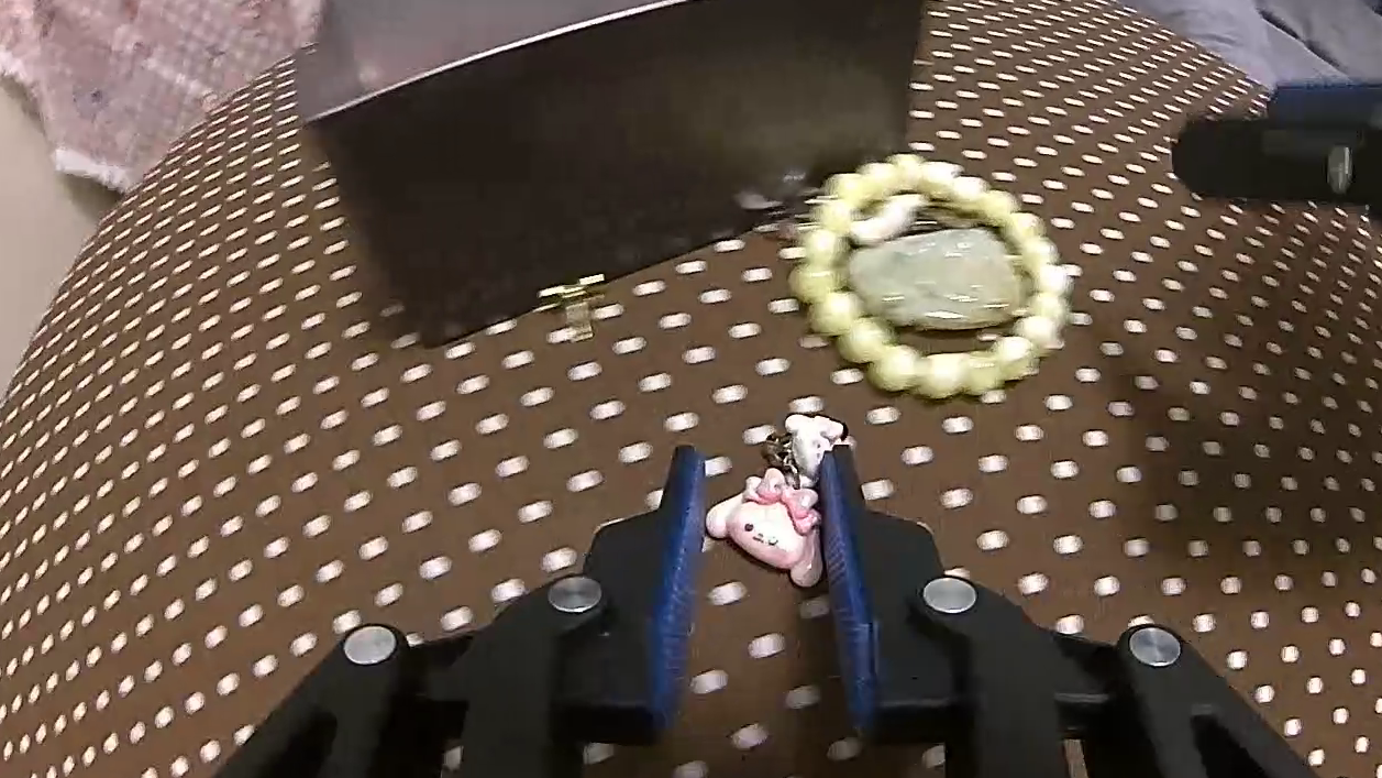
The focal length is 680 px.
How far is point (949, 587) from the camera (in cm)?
7.4
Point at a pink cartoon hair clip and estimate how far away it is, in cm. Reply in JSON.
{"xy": [773, 521], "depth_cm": 12.0}
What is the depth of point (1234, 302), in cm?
16.1
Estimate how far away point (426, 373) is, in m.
0.145
